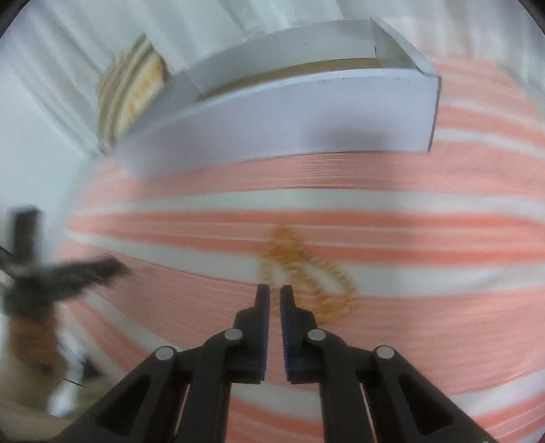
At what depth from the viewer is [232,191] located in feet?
0.86

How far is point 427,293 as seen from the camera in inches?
5.25

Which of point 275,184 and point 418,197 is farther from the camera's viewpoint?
point 275,184

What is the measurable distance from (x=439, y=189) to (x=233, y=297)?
223mm

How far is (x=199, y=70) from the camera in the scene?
1.441 ft

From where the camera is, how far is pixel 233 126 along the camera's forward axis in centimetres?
24.0

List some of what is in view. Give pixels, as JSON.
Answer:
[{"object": "golden bead necklace", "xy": [306, 271]}]

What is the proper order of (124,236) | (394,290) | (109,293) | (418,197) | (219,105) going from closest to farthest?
(394,290)
(418,197)
(219,105)
(109,293)
(124,236)

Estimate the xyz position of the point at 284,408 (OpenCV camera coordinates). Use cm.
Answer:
(0.9, 14.4, 12.6)

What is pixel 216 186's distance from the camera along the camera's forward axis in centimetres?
27.9

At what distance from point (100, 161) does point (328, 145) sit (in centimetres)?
87.1

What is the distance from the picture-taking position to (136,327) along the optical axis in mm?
213

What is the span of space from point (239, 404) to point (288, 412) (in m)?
0.04

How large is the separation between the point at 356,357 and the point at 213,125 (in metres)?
0.26

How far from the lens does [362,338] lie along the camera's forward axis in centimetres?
13.8

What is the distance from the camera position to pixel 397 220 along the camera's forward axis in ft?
0.56

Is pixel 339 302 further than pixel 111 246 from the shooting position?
No

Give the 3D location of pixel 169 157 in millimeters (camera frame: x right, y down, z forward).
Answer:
(-158, -100, 308)
